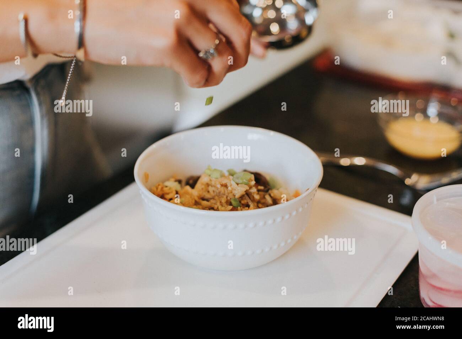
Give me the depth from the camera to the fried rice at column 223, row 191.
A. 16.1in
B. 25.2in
B
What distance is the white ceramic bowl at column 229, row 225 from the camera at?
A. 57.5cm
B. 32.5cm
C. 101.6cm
A
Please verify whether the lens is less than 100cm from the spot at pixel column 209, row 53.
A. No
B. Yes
B
